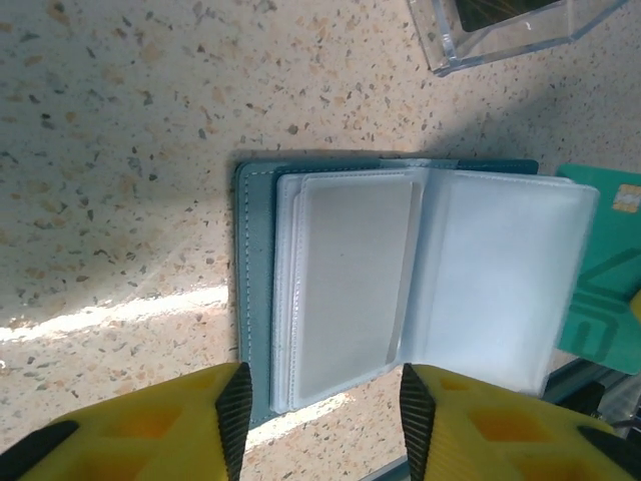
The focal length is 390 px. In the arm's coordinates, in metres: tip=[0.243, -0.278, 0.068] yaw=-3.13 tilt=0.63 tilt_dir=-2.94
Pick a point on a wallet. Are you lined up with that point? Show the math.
Wallet: pixel (255, 301)
Spot straight below the gripper: (237, 296)
Gap right in the picture ≈ 0.006 m
Gap up in the picture ≈ -0.003 m
Picture right, in the arm's axes = (cos(yaw), sin(yaw)) = (cos(-3.13), sin(-3.13)) = (-1.000, -0.012)
Picture up, in the arm's axes = (-sin(yaw), cos(yaw)) = (0.012, -1.000)
Move = gap right × picture right + gap up × picture up = 0.006 × (-1.000, -0.012) + (-0.003) × (0.012, -1.000) = (-0.006, 0.003) m
New position = tip + move = (0.243, -0.278) + (-0.006, 0.003) = (0.237, -0.275) m
Distance to move = √((-0.006)² + 0.003²) = 0.007 m
Lined up (within 0.02 m)? 0.007 < 0.02, so yes
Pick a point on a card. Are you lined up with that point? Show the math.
Card: pixel (601, 271)
Spot straight below the gripper: (237, 296)
Gap right in the picture ≈ 0.147 m
Gap up in the picture ≈ -0.010 m, after correcting for the viewing angle (in raw pixels, the point is above the landing spot)
Picture right, in the arm's axes = (cos(yaw), sin(yaw)) = (cos(-3.13), sin(-3.13)) = (-1.000, -0.012)
Picture up, in the arm's axes = (-sin(yaw), cos(yaw)) = (0.012, -1.000)
Move = gap right × picture right + gap up × picture up = 0.147 × (-1.000, -0.012) + (-0.010) × (0.012, -1.000) = (-0.147, 0.008) m
New position = tip + move = (0.243, -0.278) + (-0.147, 0.008) = (0.096, -0.270) m
Distance to move = √((-0.147)² + 0.008²) = 0.147 m
Lined up (within 0.02 m)? 0.147 ≥ 0.02, so no
